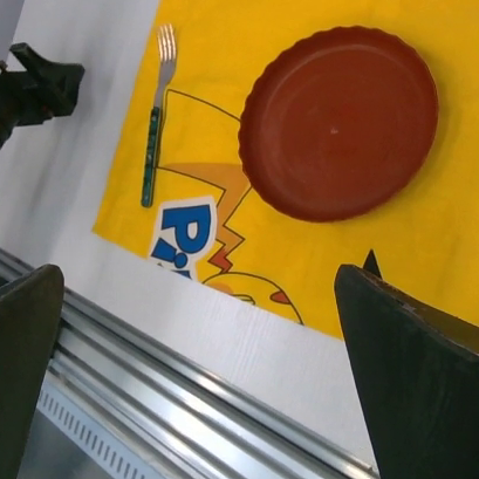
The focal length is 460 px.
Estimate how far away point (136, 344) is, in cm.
50.9
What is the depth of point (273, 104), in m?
0.444
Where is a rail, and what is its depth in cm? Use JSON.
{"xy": [186, 382], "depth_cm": 46.2}
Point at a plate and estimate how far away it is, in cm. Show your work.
Location: (339, 124)
Edges: (254, 186), (423, 60)
Span in pixels = sqrt((423 - 254)**2 + (186 - 60)**2) = 211 px
Real span ~ 17.5 cm
Distance = focal length * real span / span in pixels = 460 * 17.5 / 211 = 38.2 cm
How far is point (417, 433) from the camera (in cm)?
9.4
